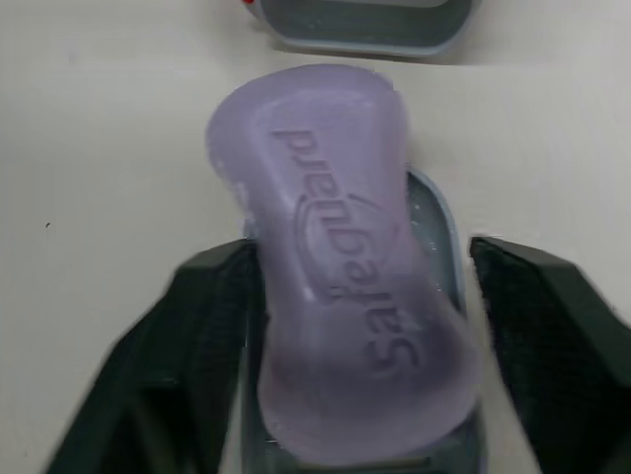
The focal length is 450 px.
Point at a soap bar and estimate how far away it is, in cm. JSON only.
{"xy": [333, 276], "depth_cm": 8.5}
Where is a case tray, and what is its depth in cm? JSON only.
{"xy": [442, 216], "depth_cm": 11.2}
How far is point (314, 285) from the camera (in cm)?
8.6
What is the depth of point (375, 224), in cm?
9.0
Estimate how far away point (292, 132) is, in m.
0.096
